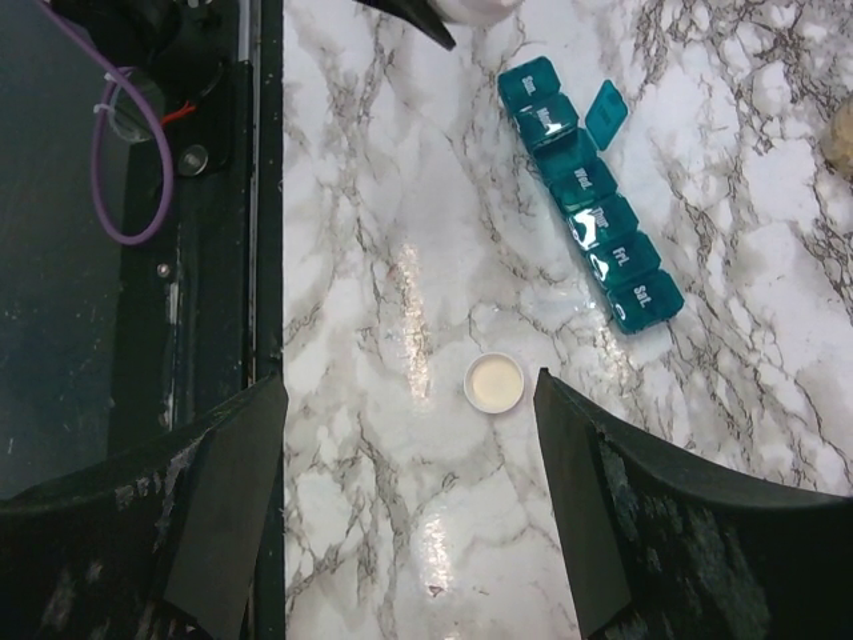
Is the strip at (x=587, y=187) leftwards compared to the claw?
No
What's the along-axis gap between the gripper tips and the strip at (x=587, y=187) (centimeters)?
20.2
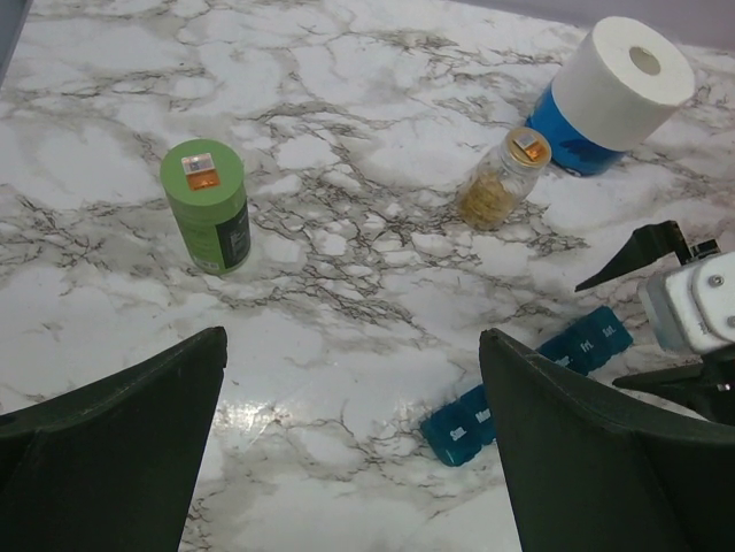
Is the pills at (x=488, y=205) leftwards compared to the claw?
No
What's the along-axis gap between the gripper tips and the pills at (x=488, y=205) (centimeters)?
22.2
